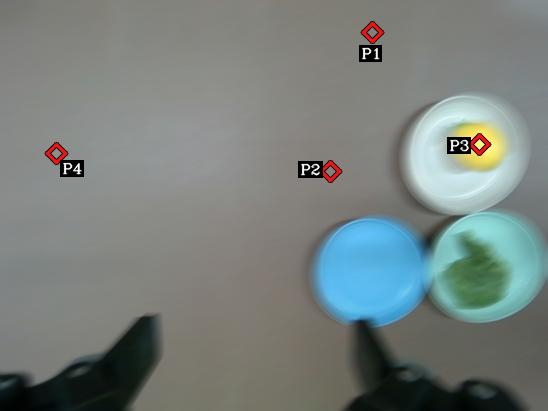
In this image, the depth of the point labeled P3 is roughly 0.51m.
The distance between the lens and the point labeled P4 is 0.60m.
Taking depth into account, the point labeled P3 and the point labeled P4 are 0.72m apart.
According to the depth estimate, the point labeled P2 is 0.59m from the camera.
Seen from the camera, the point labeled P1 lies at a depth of 0.56m.
